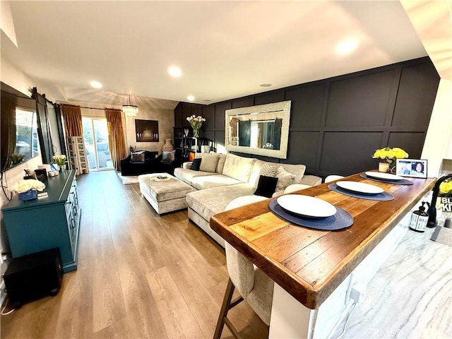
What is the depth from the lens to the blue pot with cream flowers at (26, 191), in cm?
165.8
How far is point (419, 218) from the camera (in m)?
1.25
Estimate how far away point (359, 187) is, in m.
1.05
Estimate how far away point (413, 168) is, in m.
1.50
